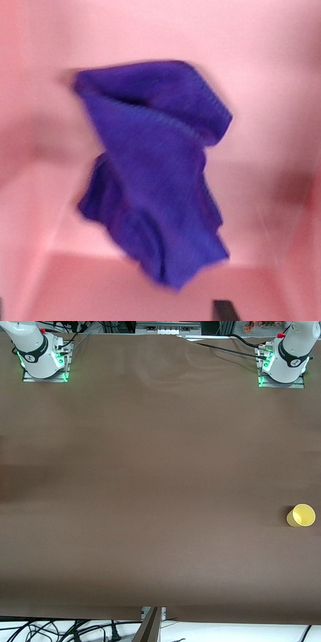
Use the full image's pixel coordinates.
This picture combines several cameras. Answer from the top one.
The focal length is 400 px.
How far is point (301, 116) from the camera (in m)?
0.29
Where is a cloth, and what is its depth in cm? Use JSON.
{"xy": [155, 166], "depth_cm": 25.8}
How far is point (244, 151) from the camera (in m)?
0.30
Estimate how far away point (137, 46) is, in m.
0.27
